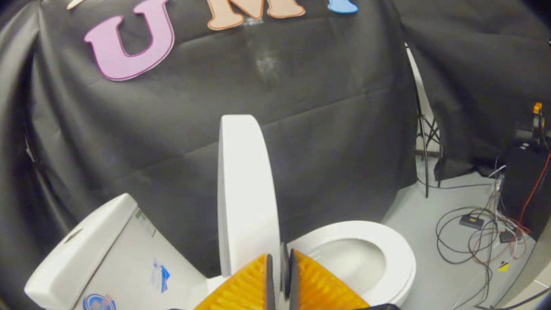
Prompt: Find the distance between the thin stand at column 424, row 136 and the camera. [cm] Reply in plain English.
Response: Estimated at 107 centimetres.

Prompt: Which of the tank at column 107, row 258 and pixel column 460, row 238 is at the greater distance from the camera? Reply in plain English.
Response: Farther: pixel column 460, row 238

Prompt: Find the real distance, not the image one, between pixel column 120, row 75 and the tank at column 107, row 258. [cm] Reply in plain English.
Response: Straight line: 63 centimetres.

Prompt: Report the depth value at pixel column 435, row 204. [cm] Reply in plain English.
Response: Somewhere near 94 centimetres.

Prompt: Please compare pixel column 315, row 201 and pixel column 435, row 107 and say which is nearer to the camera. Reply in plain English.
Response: Looks like pixel column 315, row 201.

